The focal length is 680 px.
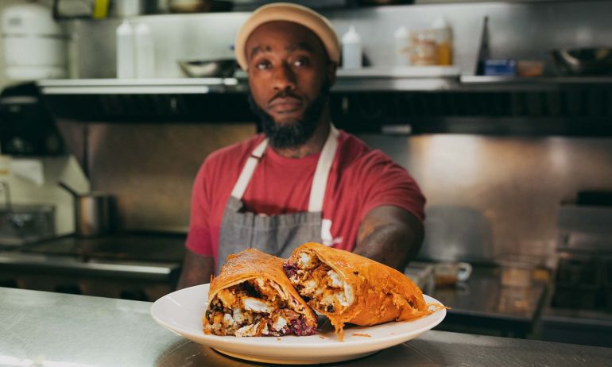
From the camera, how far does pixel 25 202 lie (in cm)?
459

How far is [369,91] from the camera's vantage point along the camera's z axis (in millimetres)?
3396

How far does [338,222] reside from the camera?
88.9 inches

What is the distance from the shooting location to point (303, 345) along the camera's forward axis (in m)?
0.90

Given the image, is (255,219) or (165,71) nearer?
(255,219)

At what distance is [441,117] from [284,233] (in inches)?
68.0

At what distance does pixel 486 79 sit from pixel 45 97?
2512 millimetres

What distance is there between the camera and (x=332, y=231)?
2.25 meters

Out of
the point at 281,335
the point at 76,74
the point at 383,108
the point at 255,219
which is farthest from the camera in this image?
the point at 76,74

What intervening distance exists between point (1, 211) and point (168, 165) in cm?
119

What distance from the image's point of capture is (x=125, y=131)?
4367 millimetres

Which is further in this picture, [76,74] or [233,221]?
[76,74]

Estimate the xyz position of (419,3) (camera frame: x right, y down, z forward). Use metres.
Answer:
(0.61, -0.96, 3.64)

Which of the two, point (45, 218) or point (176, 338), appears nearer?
point (176, 338)

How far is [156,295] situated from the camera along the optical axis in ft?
11.3

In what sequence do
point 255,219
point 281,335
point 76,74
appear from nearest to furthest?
point 281,335
point 255,219
point 76,74

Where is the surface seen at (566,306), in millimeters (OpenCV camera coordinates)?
(1115, 526, 2918)

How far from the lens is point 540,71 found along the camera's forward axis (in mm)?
3217

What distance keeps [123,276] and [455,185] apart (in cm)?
183

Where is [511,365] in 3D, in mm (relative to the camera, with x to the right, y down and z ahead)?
(305, 270, 1011)

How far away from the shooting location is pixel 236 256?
116 centimetres

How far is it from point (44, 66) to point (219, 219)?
7.89 feet

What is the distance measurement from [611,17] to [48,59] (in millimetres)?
3253
